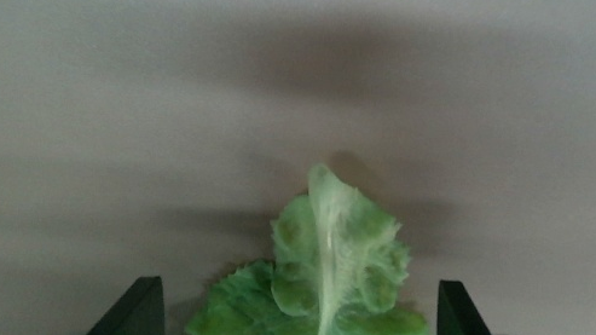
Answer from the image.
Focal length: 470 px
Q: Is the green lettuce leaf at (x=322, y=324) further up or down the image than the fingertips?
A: down
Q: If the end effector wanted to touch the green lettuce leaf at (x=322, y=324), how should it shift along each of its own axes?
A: 5 mm right / 33 mm down / 35 mm forward
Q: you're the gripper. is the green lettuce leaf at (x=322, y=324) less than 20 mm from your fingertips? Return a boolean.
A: false
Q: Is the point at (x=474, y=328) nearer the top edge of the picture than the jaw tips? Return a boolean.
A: false
